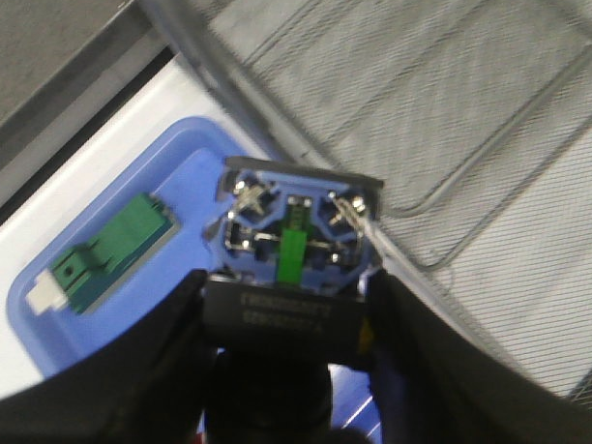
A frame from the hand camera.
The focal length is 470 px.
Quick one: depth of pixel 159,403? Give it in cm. 7.7 centimetres.
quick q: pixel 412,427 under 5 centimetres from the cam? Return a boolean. false
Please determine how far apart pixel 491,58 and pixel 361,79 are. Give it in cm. Looks like 11.9 centimetres.
